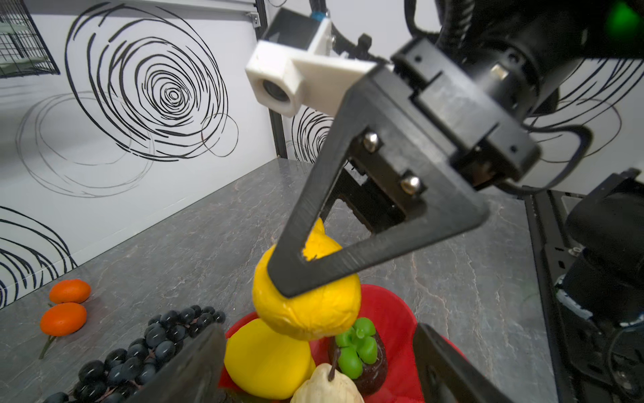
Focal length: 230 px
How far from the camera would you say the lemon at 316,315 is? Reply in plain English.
Around 9.4 centimetres.

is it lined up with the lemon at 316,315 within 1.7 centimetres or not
Yes

